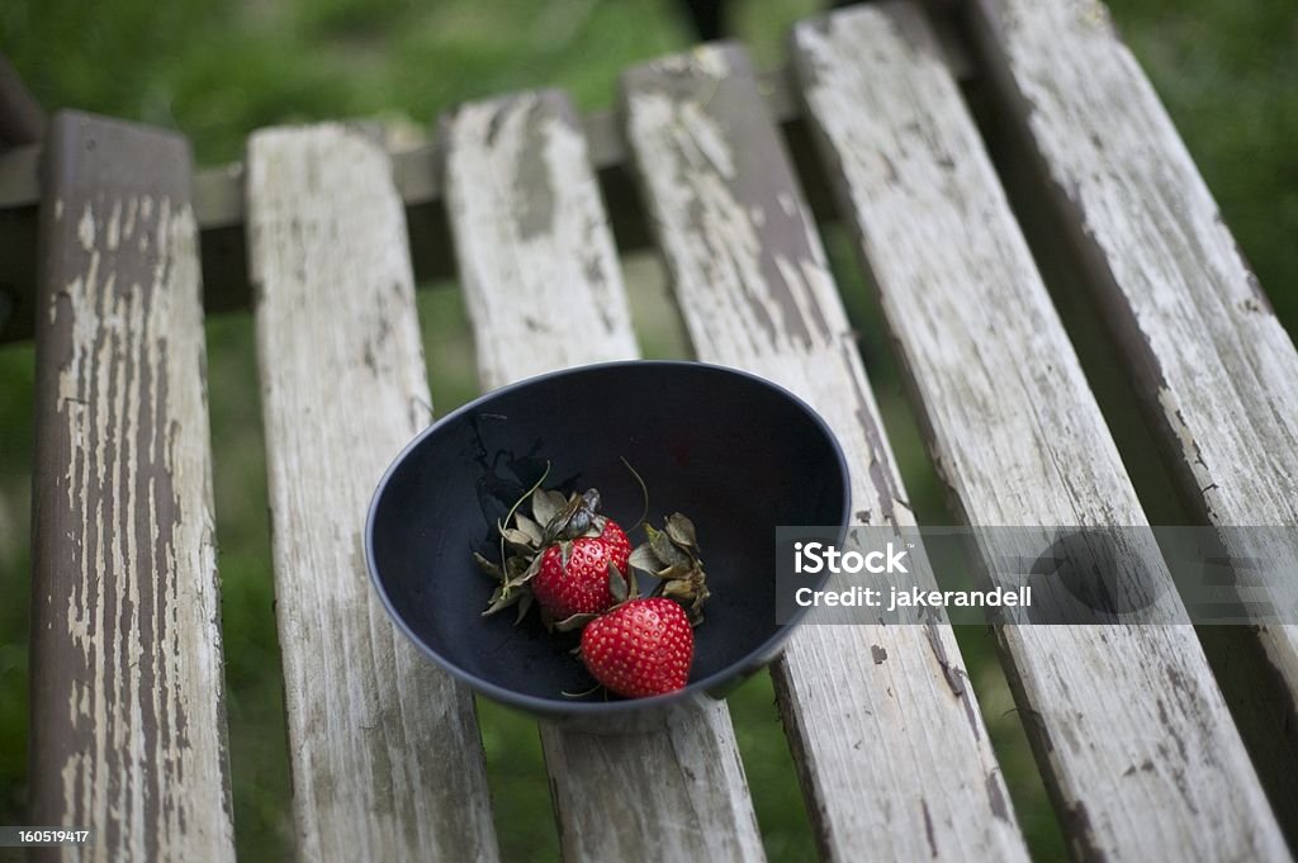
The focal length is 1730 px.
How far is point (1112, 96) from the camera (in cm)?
59.8
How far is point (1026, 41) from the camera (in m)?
0.616
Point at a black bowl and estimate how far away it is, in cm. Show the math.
Location: (583, 444)
Opposite edges: (373, 577), (841, 455)
Size in pixels = sqrt((841 - 373)^2 + (577 - 455)^2) = 484 px
Real size ≈ 13.7 cm
Depth = focal length * real size / size in pixels = 1730 * 13.7 / 484 = 49.0 cm
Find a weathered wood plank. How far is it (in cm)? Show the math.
Location: (124, 507)
Opposite edges: (109, 123), (136, 856)
Size in pixels = sqrt((136 - 109)^2 + (856 - 123)^2) = 733 px
Real size ≈ 22.1 cm
Depth = focal length * real size / size in pixels = 1730 * 22.1 / 733 = 52.2 cm
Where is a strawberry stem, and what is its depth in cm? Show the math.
Location: (642, 493)
Opposite edges: (624, 455), (643, 524)
Size in pixels = sqrt((643 - 624)^2 + (524 - 455)^2) = 72 px
Real size ≈ 2.1 cm
Depth = focal length * real size / size in pixels = 1730 * 2.1 / 72 = 50.5 cm
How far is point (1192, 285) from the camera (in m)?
0.543
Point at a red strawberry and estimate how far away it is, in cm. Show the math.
Location: (640, 648)
Opposite edges: (582, 655), (693, 641)
Size in pixels = sqrt((693 - 582)^2 + (655 - 641)^2) = 112 px
Real size ≈ 2.9 cm
Depth = focal length * real size / size in pixels = 1730 * 2.9 / 112 = 44.8 cm
